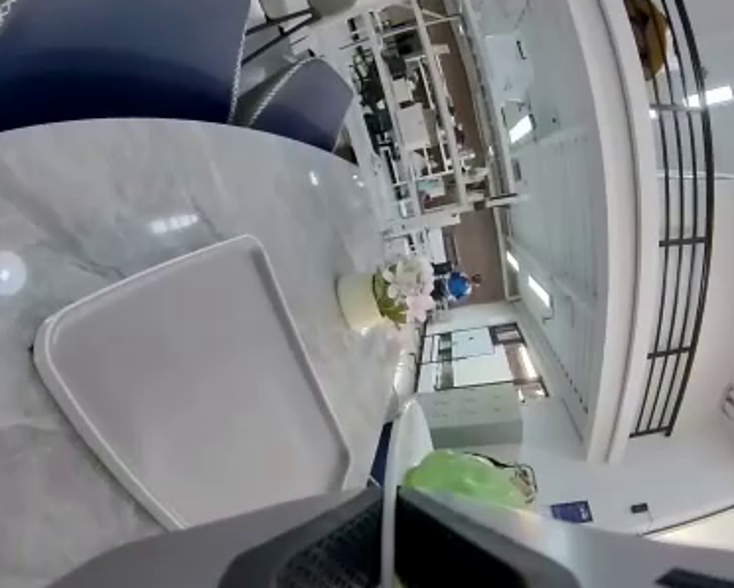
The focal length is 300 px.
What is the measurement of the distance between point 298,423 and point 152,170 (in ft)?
1.117

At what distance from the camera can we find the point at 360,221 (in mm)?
891

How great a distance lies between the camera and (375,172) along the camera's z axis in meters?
2.839

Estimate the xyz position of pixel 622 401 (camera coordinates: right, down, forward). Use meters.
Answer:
(2.782, 1.083, 2.448)

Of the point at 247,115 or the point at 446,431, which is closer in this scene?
the point at 247,115

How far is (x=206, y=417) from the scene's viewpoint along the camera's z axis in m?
0.249

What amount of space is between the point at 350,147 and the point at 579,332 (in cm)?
351.8

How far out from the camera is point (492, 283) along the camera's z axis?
18.766ft

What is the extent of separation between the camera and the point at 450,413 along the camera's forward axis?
386.2 centimetres

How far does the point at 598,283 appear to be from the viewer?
2457 mm

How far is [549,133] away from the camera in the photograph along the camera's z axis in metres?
3.175

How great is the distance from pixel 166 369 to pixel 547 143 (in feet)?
14.496

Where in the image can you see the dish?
(393, 500)

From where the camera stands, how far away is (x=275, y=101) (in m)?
0.534

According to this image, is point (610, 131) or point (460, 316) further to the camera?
point (460, 316)

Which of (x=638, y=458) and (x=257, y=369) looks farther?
(x=638, y=458)

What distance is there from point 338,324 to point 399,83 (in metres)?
2.645

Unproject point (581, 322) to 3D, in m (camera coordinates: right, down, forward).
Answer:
(2.698, 0.287, 3.235)

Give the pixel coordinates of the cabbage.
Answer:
[464, 480]
